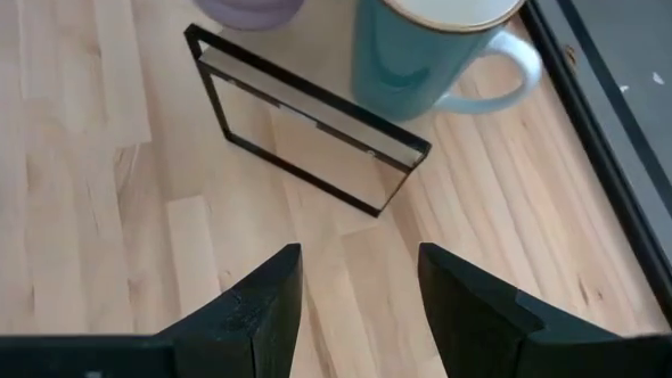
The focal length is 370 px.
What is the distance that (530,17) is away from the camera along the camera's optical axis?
1.737 feet

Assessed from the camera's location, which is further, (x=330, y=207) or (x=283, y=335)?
(x=330, y=207)

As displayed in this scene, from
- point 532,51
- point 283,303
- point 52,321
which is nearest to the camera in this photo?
point 283,303

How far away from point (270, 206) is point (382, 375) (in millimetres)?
218

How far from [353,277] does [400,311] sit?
63 millimetres

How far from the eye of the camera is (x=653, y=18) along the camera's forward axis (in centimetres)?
176.1

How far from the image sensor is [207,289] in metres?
0.389

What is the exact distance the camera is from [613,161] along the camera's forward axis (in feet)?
1.542

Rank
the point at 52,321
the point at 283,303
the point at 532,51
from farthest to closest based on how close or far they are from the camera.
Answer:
1. the point at 52,321
2. the point at 532,51
3. the point at 283,303

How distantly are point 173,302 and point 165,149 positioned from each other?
0.175 m

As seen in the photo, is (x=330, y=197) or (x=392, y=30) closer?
(x=392, y=30)

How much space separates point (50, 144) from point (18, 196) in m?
0.067

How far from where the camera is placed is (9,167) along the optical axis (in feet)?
1.330

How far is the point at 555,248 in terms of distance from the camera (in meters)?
0.445

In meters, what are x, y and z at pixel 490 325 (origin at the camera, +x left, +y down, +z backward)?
(-0.029, 0.025, -0.069)

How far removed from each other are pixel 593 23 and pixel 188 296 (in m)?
2.082

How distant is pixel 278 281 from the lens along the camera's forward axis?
0.253 ft

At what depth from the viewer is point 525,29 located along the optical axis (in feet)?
1.765

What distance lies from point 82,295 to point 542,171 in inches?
21.82

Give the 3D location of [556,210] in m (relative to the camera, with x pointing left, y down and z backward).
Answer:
(-0.274, 0.027, -0.461)

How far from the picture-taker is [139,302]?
378 mm

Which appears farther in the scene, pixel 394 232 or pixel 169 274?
pixel 394 232

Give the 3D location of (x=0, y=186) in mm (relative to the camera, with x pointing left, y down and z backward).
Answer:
(372, -3, -398)
